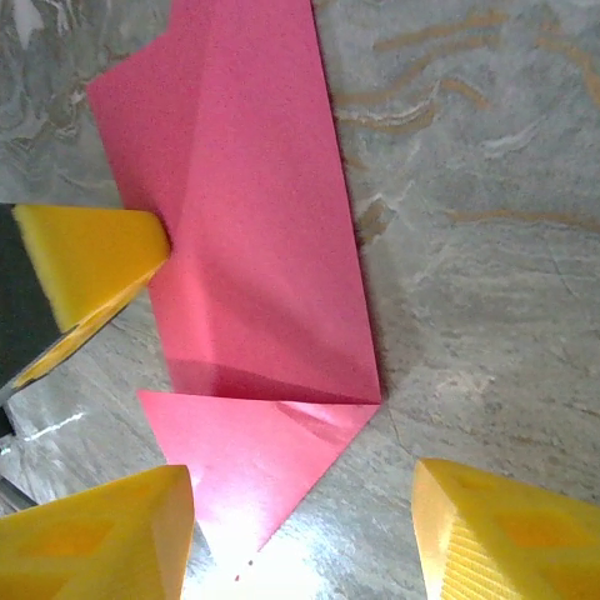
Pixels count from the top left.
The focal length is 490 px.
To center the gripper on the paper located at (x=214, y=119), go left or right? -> Should be left.
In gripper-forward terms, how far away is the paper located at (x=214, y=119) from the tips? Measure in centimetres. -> Close to 5.7 centimetres.
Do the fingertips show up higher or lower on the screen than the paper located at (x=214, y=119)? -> The fingertips are lower in the photo.
